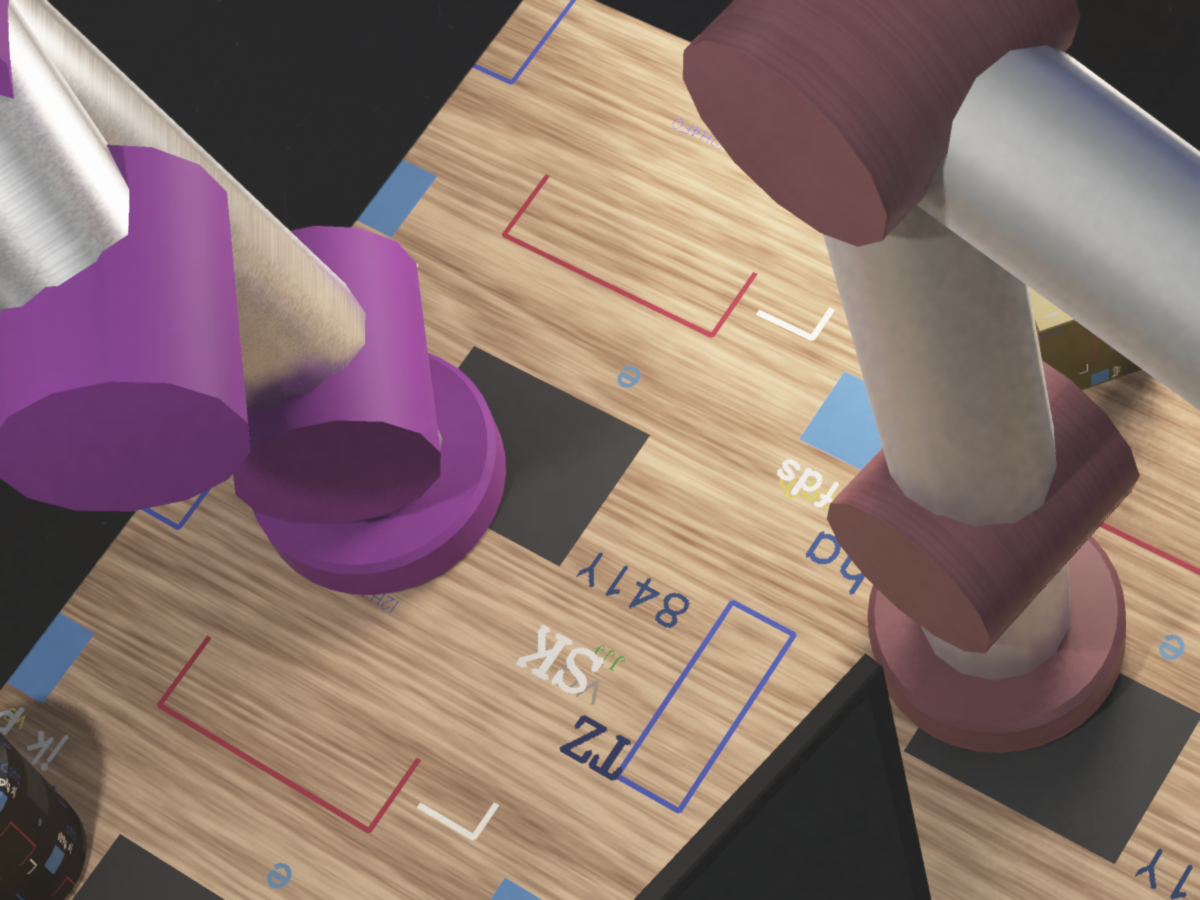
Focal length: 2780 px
**Question:** Which is further off, the spot at pixel (1088, 24) or the spot at pixel (275, 807)? Reply in plain English.
**Answer:** Of the spot at pixel (1088, 24) and the spot at pixel (275, 807), the one sitting further away is the spot at pixel (1088, 24).

**Question:** Where along the depth axis is the spot at pixel (11, 664), counting from the camera? Reply in plain English.
**Answer:** The picture puts the spot at pixel (11, 664) at a depth of 2.58 m.

**Question:** From this vantage point, how far off is the spot at pixel (53, 877)? Reply in plain English.
**Answer:** The spot at pixel (53, 877) lies at roughly 1.46 m from the camera.

**Question:** What distance separates the spot at pixel (337, 486) from the camera? Reply in plain English.
**Answer:** The camera sees the spot at pixel (337, 486) at a depth of 1.45 m.

**Question:** In the actual world, the spot at pixel (275, 807) is how far from the spot at pixel (11, 664)? Reply in plain English.
**Answer:** Going straight from the spot at pixel (275, 807) to the spot at pixel (11, 664) covers 1.15 m.

**Question:** What's nearer the camera in this picture, the spot at pixel (1030, 668) or the spot at pixel (36, 101)? Reply in plain English.
**Answer:** Of the spot at pixel (1030, 668) and the spot at pixel (36, 101), the camera is closer to the spot at pixel (36, 101).

**Question:** Between the spot at pixel (53, 877) and the spot at pixel (1088, 24), what's the distance? Reply in plain English.
**Answer:** The direct distance between the spot at pixel (53, 877) and the spot at pixel (1088, 24) works out to 1.59 m.

**Question:** I'm wondering how far the spot at pixel (337, 486) is from the spot at pixel (1030, 668). Reply in plain English.
**Answer:** The vector from the spot at pixel (1030, 668) to the spot at pixel (337, 486) has a length of 0.37 m.

